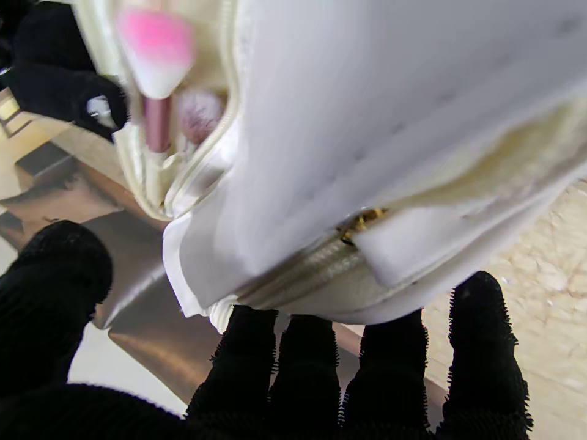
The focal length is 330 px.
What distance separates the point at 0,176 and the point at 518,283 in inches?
37.96

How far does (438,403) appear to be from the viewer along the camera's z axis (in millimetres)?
422

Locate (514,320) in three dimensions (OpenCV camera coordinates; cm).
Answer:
(17.9, 8.1, 26.0)

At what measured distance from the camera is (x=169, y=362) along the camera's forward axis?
1.529 ft

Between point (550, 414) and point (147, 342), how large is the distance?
1.647ft

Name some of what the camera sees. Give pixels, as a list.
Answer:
- pink-tipped brush (158, 55)

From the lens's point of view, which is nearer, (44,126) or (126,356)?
(126,356)

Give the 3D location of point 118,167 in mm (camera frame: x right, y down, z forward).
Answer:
(-335, -99, 656)

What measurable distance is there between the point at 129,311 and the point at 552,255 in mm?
536

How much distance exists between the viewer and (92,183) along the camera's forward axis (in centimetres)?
74.3

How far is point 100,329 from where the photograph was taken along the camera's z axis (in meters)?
0.499

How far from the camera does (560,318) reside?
23.0 centimetres

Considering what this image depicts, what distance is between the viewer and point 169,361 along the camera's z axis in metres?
0.467

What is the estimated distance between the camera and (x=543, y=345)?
0.259 meters

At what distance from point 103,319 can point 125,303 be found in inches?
1.44

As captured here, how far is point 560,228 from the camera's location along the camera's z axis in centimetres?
18.5

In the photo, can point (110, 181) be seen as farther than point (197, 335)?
Yes

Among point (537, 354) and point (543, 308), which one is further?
point (537, 354)
